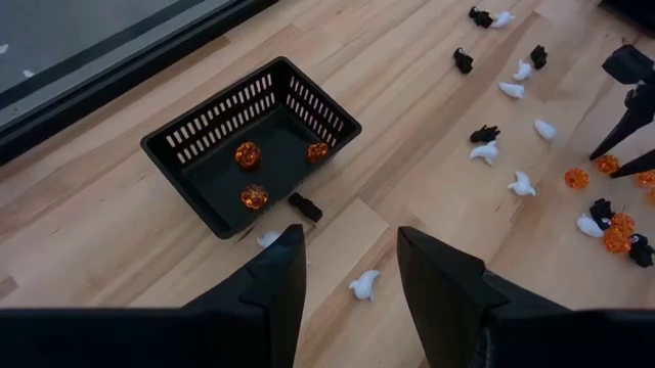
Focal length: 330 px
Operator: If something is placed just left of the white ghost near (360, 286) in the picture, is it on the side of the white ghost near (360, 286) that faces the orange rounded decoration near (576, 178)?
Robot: No
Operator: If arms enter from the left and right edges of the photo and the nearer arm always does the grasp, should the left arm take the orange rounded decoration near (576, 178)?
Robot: No
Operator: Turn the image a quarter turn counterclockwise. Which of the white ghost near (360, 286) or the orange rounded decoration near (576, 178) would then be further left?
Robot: The orange rounded decoration
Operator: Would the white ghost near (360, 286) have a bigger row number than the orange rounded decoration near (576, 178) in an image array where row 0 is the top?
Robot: Yes
